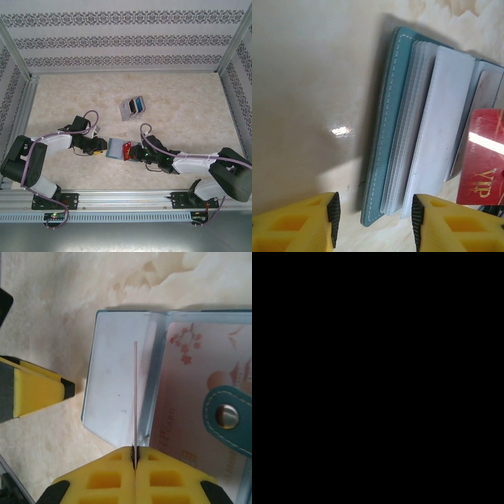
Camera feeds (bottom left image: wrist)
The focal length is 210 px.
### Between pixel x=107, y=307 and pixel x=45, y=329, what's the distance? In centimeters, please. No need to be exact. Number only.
14

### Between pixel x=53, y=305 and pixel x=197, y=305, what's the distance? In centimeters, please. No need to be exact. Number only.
22

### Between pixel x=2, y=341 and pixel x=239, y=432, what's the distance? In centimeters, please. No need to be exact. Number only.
54

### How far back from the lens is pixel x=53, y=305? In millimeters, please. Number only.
278

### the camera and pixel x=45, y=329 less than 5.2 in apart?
no

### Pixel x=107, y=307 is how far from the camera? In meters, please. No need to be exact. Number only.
0.19

